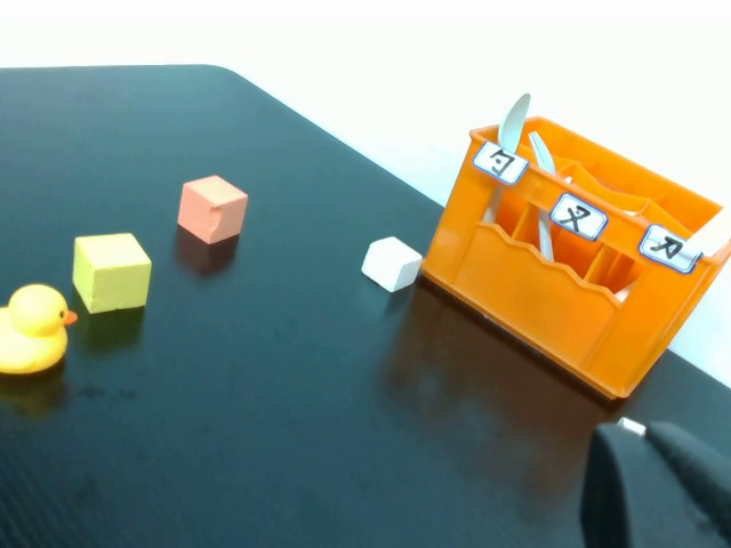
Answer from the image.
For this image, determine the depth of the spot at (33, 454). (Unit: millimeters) 343
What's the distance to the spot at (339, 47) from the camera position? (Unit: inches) 31.4
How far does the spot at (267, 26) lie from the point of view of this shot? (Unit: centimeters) 85.5
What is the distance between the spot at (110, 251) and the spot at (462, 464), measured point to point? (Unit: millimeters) 257
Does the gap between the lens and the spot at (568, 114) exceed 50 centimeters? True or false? True
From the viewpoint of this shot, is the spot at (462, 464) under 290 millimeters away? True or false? False
